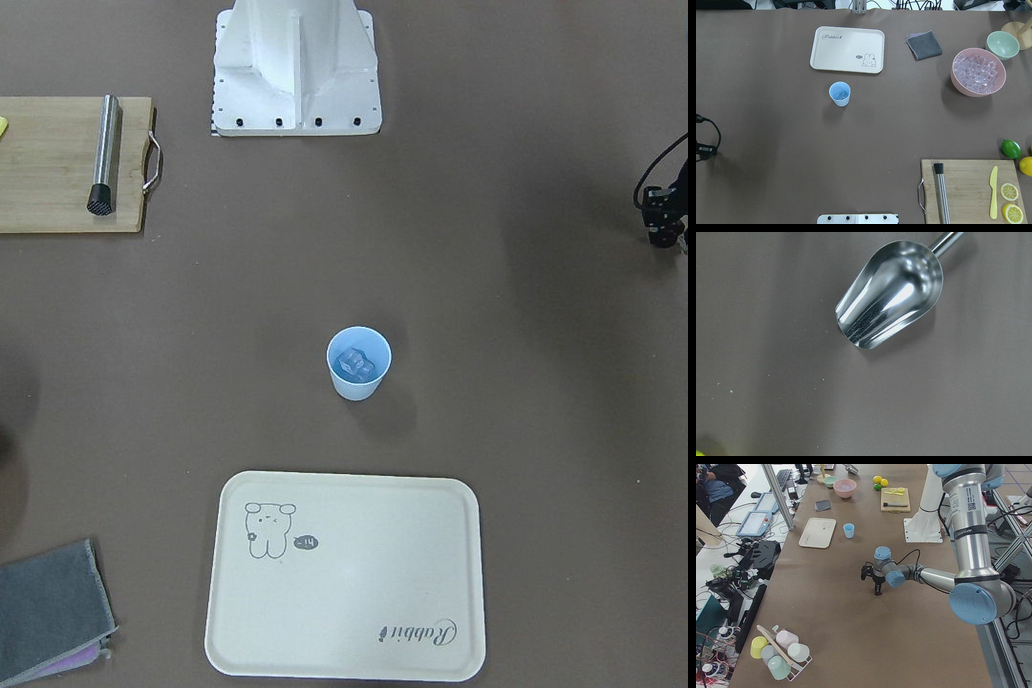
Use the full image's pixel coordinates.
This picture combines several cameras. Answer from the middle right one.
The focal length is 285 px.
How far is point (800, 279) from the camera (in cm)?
37.9
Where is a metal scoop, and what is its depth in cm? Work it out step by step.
Pixel: (887, 297)
Edge pixels: (875, 252), (937, 299)
Apparent span = √((937 - 875)² + (299 - 252)²) = 78 px
Actual span ≈ 9.3 cm
Distance = focal length × actual span / apparent span = 285 × 9.3 / 78 = 34.0 cm
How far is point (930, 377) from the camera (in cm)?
37.8
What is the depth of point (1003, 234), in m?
0.396
